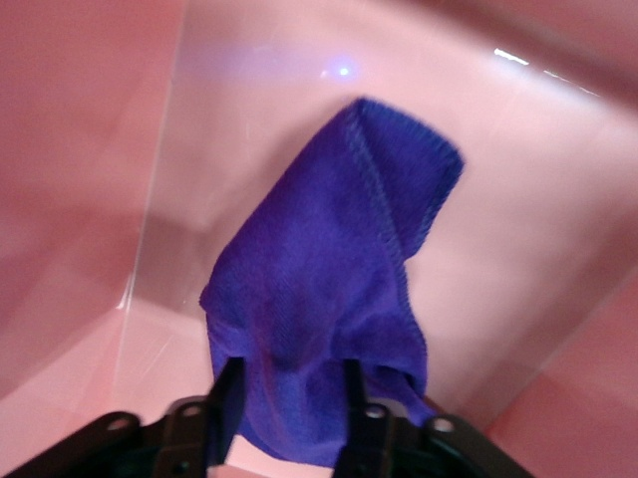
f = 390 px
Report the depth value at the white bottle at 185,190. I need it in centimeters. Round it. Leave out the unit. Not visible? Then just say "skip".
skip
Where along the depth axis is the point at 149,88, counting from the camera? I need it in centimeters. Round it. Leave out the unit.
14
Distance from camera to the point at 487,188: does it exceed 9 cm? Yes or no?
Yes
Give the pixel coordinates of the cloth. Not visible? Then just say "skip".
334,330
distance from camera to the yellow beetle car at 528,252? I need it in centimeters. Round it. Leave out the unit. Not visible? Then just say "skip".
skip
